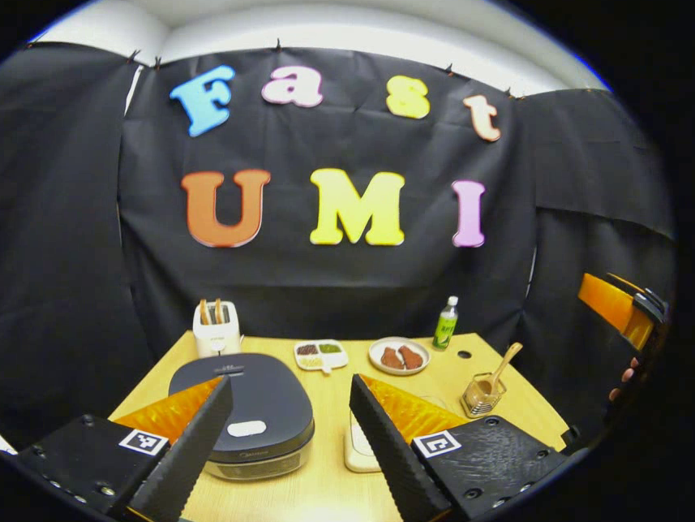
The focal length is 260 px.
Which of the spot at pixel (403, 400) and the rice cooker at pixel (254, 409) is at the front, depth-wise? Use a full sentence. Of the spot at pixel (403, 400) and the rice cooker at pixel (254, 409), the shallower in depth is the spot at pixel (403, 400).
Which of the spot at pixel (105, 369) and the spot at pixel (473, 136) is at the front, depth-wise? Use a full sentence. Of the spot at pixel (105, 369) and the spot at pixel (473, 136), the shallower in depth is the spot at pixel (105, 369).
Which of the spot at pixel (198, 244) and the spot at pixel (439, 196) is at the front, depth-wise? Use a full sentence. Of the spot at pixel (198, 244) and the spot at pixel (439, 196), the shallower in depth is the spot at pixel (198, 244).
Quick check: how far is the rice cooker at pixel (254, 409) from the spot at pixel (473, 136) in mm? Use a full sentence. The rice cooker at pixel (254, 409) and the spot at pixel (473, 136) are 1156 millimeters apart.
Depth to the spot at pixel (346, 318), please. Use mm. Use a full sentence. Looking through the camera, the spot at pixel (346, 318) is about 932 millimeters away.
